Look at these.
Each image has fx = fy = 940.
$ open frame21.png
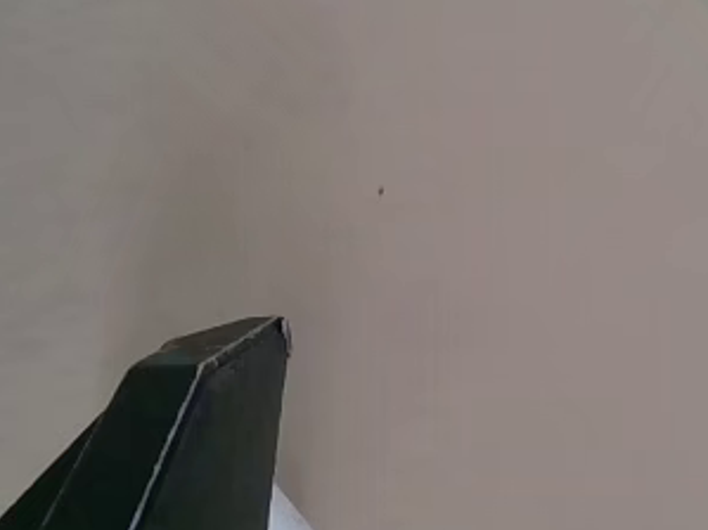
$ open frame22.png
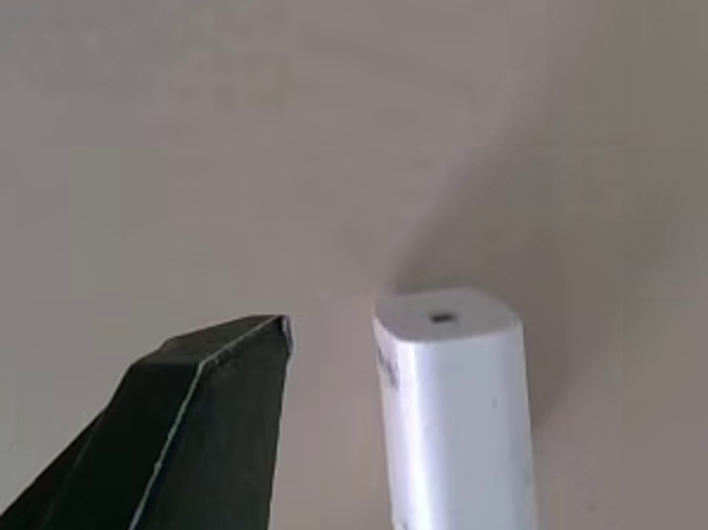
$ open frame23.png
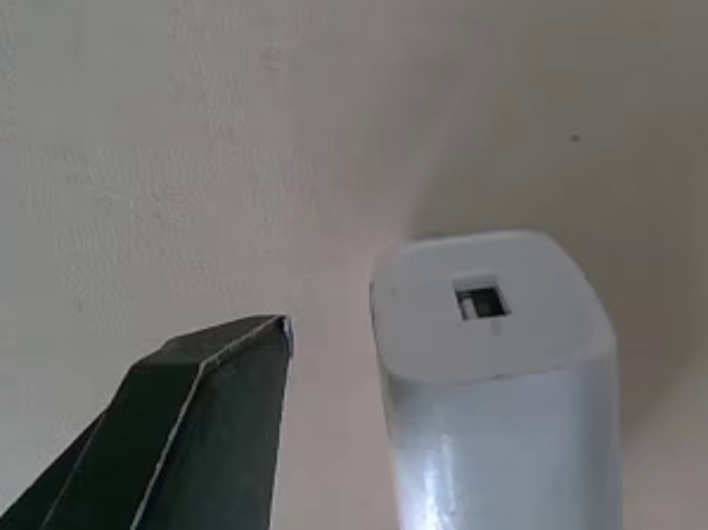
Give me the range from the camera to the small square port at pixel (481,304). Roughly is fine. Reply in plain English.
Around 10 centimetres.

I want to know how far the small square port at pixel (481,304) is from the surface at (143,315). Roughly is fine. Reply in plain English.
Just about 5 centimetres.

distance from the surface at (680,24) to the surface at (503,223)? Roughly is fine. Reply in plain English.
Straight line: 3 centimetres.

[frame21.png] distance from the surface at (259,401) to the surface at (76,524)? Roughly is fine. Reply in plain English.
3 centimetres or so.

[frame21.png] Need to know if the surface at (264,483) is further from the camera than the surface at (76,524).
yes

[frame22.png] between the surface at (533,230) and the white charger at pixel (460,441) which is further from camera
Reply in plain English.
That's the surface at (533,230).

